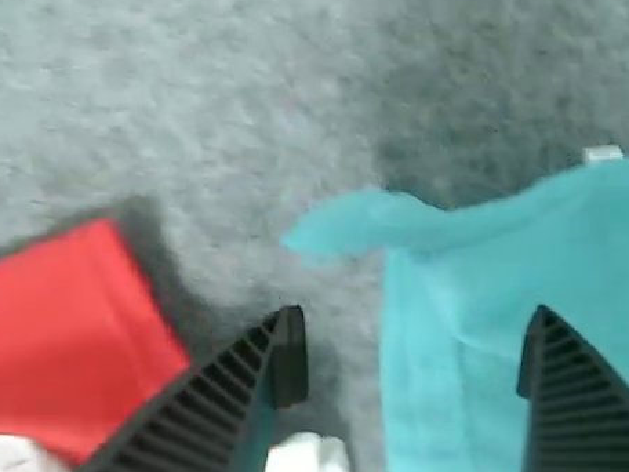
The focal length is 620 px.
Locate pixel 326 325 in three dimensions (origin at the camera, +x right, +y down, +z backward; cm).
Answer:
(0.4, 3.2, -22.4)

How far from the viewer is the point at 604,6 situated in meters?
0.204

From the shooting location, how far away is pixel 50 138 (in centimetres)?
23.4

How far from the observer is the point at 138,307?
0.696 ft

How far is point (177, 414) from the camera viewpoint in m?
0.099

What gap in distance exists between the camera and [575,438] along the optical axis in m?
0.089

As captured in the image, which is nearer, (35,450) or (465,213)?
(35,450)

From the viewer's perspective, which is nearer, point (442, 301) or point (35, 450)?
point (35, 450)

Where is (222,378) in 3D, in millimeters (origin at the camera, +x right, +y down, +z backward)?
(-16, 25, -109)

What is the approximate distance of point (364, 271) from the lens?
0.221 m

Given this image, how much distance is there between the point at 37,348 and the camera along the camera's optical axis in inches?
8.01

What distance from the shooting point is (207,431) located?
0.095 metres

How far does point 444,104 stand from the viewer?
214mm

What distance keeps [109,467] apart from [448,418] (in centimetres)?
15.7

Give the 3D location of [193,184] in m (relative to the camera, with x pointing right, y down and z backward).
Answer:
(-0.044, -0.019, -0.227)

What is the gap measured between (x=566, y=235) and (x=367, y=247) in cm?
6.8

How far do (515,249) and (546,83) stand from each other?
0.057m

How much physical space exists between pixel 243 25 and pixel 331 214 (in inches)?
2.92

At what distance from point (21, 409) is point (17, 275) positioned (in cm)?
4.6

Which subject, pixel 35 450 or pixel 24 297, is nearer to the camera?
pixel 35 450

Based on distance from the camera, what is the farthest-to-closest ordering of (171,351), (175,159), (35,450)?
(175,159), (171,351), (35,450)

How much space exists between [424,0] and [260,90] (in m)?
0.065

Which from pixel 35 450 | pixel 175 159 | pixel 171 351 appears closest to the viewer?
pixel 35 450
